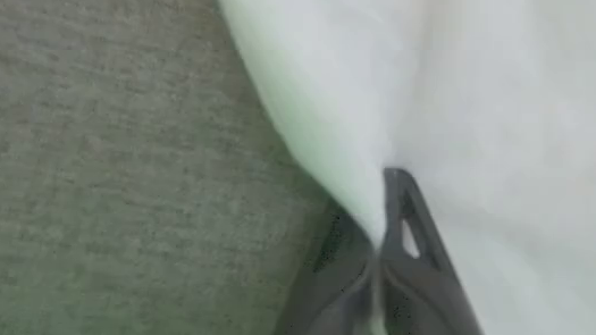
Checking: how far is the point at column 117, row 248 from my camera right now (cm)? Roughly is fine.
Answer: 8 centimeters
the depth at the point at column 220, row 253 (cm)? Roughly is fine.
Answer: 9 centimeters
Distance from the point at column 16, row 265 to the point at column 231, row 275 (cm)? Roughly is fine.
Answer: 3 centimeters
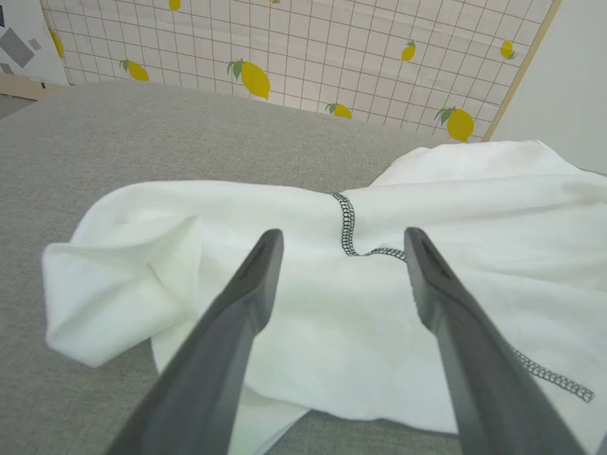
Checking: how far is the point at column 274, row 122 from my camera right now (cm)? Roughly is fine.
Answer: 34 centimeters
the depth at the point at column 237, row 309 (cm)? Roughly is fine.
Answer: 8 centimeters
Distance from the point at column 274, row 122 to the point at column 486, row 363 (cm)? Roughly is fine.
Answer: 32 centimeters
